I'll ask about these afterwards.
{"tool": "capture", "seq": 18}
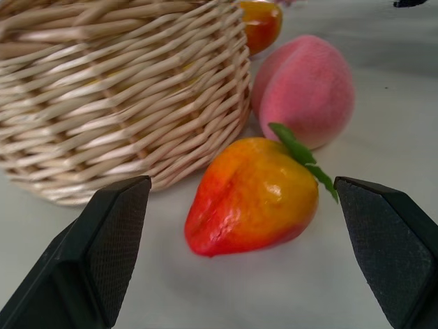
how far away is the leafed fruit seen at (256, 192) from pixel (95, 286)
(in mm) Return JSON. {"estimate_mm": 79}
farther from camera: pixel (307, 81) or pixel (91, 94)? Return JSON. {"estimate": "pixel (307, 81)"}
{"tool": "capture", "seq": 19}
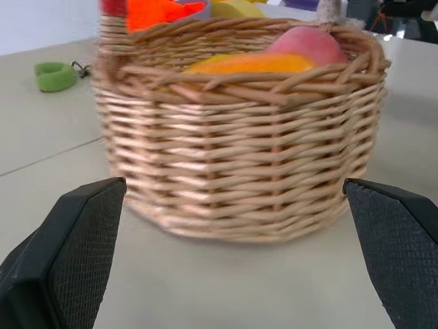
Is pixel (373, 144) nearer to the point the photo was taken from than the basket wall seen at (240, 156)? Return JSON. {"estimate": false}
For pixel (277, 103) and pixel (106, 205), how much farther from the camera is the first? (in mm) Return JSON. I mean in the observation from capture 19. {"estimate_mm": 71}
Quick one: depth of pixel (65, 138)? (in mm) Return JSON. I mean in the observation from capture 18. {"estimate_mm": 139}
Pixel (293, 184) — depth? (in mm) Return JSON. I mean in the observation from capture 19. {"estimate_mm": 187}
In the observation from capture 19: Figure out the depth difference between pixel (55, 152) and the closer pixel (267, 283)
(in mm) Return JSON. {"estimate_mm": 121}
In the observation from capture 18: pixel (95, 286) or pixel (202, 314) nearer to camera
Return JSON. {"estimate": "pixel (95, 286)"}
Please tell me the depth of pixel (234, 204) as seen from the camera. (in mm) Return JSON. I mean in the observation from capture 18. {"estimate_mm": 130}
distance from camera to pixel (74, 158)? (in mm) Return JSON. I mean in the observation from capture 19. {"estimate_mm": 300}
